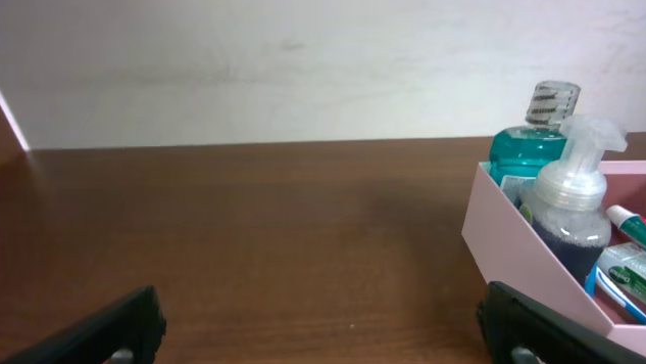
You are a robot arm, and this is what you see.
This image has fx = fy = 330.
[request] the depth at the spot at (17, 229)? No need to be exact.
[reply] 407 millimeters
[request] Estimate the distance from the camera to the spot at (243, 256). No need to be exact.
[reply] 356 millimeters
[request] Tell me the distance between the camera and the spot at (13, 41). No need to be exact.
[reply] 530 millimeters
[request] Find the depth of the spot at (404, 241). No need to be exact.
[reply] 371 millimeters
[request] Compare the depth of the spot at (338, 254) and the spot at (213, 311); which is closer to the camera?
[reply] The spot at (213, 311)
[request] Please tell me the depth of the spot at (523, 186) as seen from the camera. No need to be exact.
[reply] 285 millimeters
